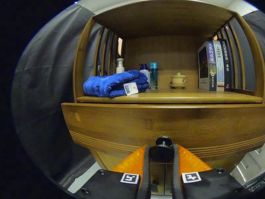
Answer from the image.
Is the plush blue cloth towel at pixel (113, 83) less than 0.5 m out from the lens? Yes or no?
yes
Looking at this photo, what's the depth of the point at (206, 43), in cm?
~29.5 cm
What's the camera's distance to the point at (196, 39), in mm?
~442 mm
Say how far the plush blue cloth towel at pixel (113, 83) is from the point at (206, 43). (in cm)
~40.9 cm
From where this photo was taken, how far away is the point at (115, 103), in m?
~0.260 m
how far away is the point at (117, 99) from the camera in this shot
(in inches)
~9.9 in
